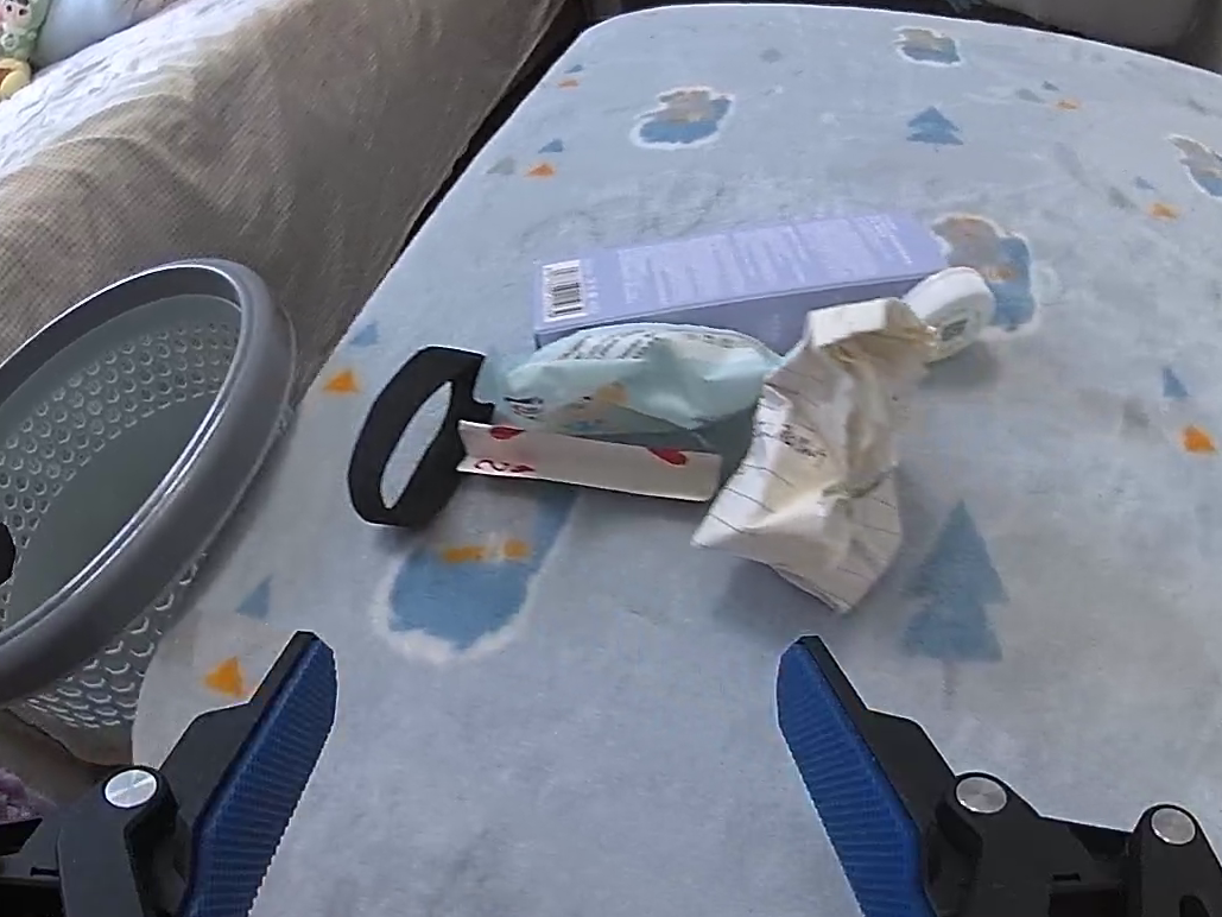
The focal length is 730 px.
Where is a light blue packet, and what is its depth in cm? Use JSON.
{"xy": [613, 381], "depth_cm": 20.1}
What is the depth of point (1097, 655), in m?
0.16
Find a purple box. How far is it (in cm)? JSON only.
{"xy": [758, 284], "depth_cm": 23.7}
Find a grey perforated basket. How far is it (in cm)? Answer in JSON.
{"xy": [125, 435], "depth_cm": 42.1}
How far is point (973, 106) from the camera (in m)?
0.36
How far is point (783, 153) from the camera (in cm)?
35.2
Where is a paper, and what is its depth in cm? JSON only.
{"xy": [810, 510], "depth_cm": 16.0}
